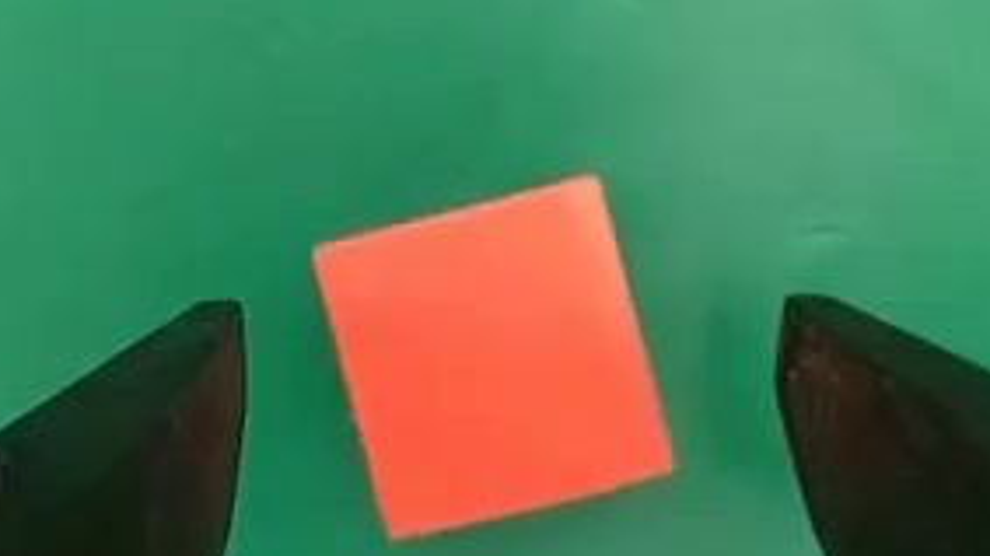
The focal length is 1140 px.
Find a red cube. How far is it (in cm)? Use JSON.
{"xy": [491, 358], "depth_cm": 11.3}
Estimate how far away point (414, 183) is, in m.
0.132
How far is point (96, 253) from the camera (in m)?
0.136
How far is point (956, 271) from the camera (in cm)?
12.5
